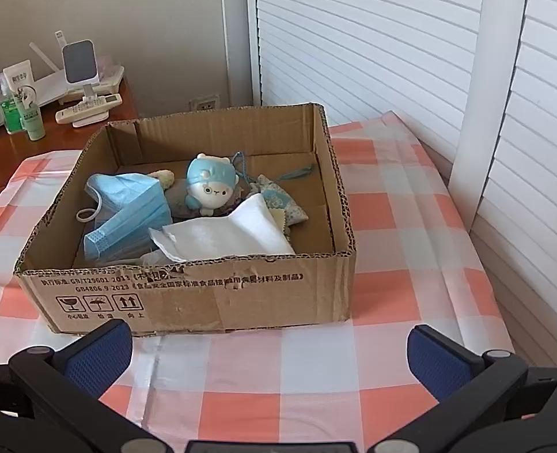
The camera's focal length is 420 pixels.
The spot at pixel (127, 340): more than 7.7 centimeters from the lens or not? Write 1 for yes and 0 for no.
1
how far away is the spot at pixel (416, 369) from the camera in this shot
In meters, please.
0.125 meters.
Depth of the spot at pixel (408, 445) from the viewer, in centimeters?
5.8 centimeters.
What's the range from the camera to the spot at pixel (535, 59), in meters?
0.309 meters.
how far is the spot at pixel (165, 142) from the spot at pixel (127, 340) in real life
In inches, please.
15.7 inches.
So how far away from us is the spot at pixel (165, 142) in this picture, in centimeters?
49.1 centimeters.
